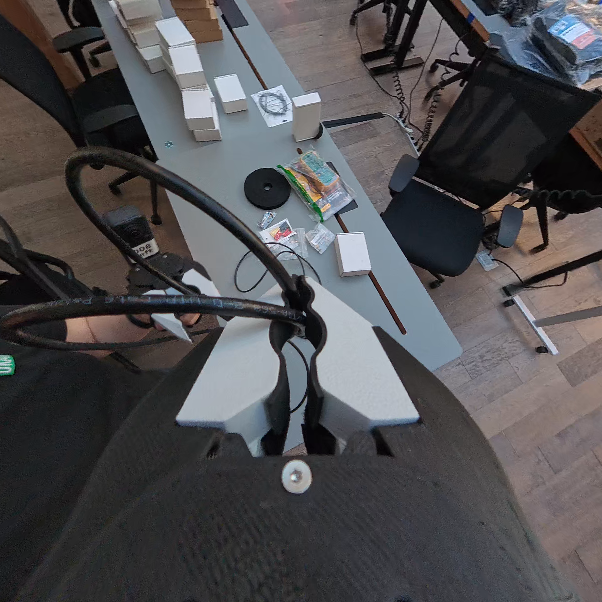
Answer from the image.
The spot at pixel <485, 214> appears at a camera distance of 1.97 m.
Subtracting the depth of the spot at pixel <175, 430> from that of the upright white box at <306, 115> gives 0.96 m.
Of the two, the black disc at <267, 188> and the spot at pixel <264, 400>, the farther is the black disc at <267, 188>.
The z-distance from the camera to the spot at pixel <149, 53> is 1.15 m.
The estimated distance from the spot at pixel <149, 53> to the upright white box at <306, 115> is 0.82 m.
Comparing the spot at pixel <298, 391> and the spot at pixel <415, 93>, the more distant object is the spot at pixel <415, 93>.
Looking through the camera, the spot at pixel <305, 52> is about 2.36 m away.
